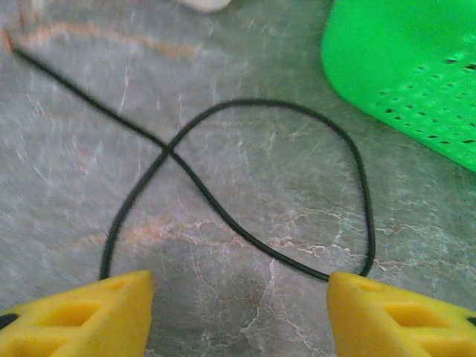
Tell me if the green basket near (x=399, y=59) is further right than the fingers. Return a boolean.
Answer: True
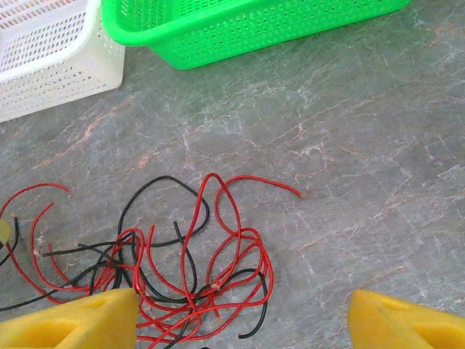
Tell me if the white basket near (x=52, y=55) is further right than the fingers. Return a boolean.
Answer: False
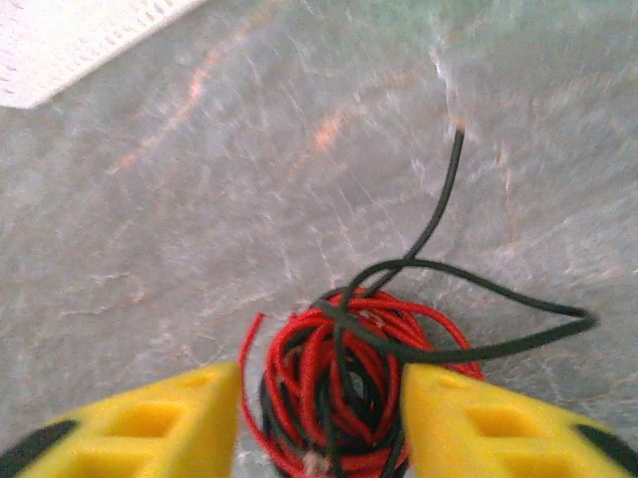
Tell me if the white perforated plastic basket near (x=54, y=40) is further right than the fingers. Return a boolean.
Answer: False
